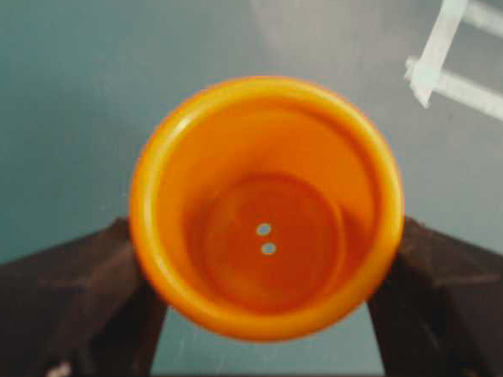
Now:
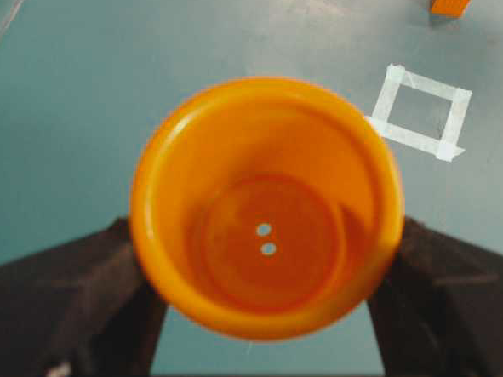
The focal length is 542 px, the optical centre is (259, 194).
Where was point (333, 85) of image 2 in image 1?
[367, 13]
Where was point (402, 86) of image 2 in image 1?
[463, 24]
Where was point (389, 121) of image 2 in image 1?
[443, 69]
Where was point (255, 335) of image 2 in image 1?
moved
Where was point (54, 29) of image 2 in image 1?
out of view
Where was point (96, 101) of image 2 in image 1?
[25, 7]
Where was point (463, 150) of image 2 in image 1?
out of view
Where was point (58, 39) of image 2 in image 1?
out of view
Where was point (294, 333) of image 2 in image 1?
moved
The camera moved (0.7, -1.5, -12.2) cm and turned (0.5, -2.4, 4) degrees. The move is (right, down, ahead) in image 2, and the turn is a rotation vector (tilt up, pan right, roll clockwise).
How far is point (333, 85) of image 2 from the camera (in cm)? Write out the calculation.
Same point in image 1: (367, 13)
Lens distortion: small
Without the rotation = (367, 13) rotated by (-0.5, 2.4, -4) degrees = (378, 9)
Parallax in y = 9 - 85 = -76 px
Pixels from centre = 9 - 194 = -185 px
Depth = (focal length · move down - pixels from centre · move ahead) / parallax = (542 · (-1.5) - (-185) · (-12.2)) / (-76) = (-813 - 2257) / (-76) = -3070 / (-76) = 40.4 cm
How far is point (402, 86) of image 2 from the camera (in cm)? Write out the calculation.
Same point in image 1: (463, 24)
Lens distortion: small
Without the rotation = (463, 24) rotated by (-0.5, 2.4, -4) degrees = (476, 12)
Parallax in x = 476 - 402 = 74 px
Pixels from centre = 476 - 259 = 217 px
Depth = (focal length · move right - pixels from centre · move ahead) / parallax = (542 · 0.7 - 217 · (-12.2)) / 74 = (379.4 - (-2647.4)) / 74 = 3026.8 / 74 = 40.9 cm
